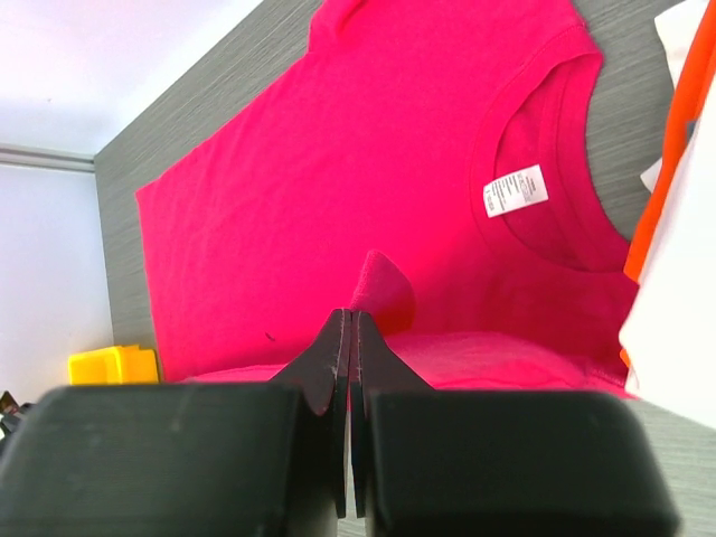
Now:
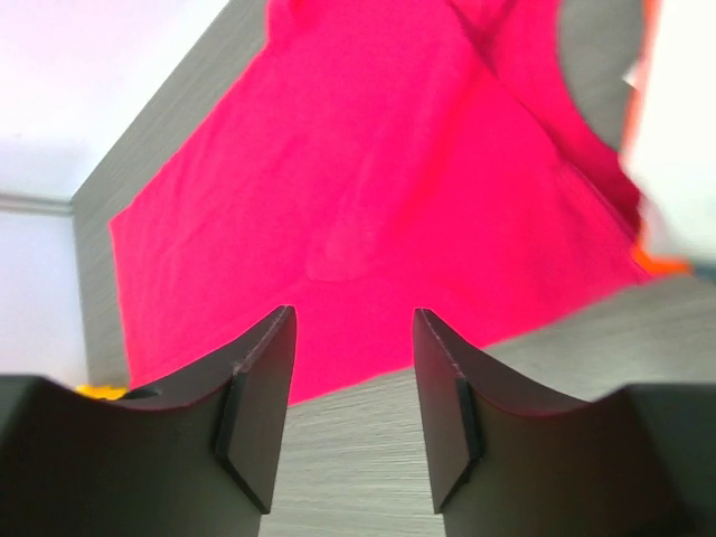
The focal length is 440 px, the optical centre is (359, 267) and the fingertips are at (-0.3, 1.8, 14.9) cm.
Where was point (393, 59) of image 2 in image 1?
[431, 102]
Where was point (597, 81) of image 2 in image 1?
[617, 170]
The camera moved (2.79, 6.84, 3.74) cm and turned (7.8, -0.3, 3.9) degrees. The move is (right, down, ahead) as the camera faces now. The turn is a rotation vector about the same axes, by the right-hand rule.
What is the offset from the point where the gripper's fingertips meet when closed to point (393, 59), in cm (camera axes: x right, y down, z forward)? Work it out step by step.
In image 1: (431, 102)
Lens distortion: small
Corrected for the turn = (431, 102) rotated by (-7.8, 0.3, -3.9) degrees = (421, 163)
Parallax in y = 163 − 59 = 104 px
Pixels from centre = 163 − 267 = -104 px
Depth = (focal length × move down − pixels from centre × move ahead) / parallax = (440 × 6.84 − (-104) × 3.74) / 104 = (3009.6 − (-388.96)) / 104 = 3398.56 / 104 = 32.7 cm
Right of the camera = (x − centre x) × depth / focal length = (393 − 359) × 32.7 / 440 = 2.5 cm
Down from the camera = (y − centre y) × depth / focal length = (59 − 267) × 32.7 / 440 = -15.5 cm
From the fingertips = (right, down, depth) − fingertips = (2.5, -15.5, 32.7) − (-0.3, 1.8, 14.9) = (2.8, -17.3, 17.8) cm
If I closed now, would that point be between the fingertips? no
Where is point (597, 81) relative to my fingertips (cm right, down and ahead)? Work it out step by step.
In image 1: (617, 170)
Lens distortion: small
Corrected for the turn = (617, 170) rotated by (-7.8, 0.3, -3.9) degrees = (609, 214)
Parallax in y = 214 − 81 = 133 px
Pixels from centre = 214 − 267 = -53 px
Depth = (focal length × move down − pixels from centre × move ahead) / parallax = (440 × 6.84 − (-53) × 3.74) / 133 = (3009.6 − (-198.22)) / 133 = 3207.82 / 133 = 24.1 cm
Right of the camera ≈ 13.2 cm
Down from the camera ≈ -10.4 cm
From the fingertips = (right, down, depth) − fingertips = (13.2, -10.4, 24.1) − (-0.3, 1.8, 14.9) = (13.5, -12.2, 9.2) cm
If I closed now, would that point be between the fingertips? no
